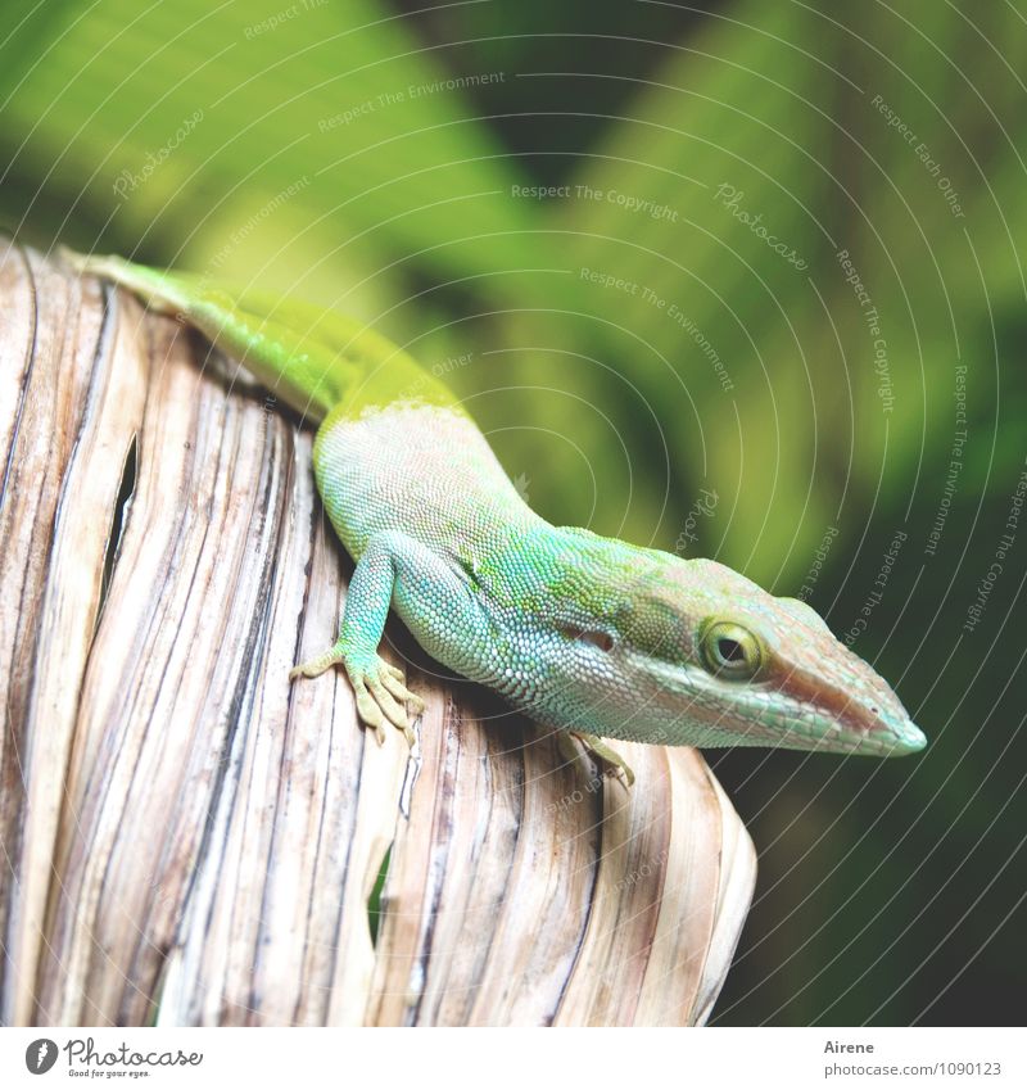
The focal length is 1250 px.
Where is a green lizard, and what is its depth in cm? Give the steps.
Pixel: (521, 564)
Edges: (72, 256), (913, 750)
Size in the image = sqrt((913 - 72)**2 + (750 - 256)**2) = 975 px
Physical size ~ 6.5 cm
Depth = focal length * physical size / size in the image = 1250 * 6.5 / 975 = 8.3 cm
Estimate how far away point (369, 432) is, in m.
0.096
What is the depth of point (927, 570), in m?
0.090
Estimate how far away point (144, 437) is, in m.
0.087
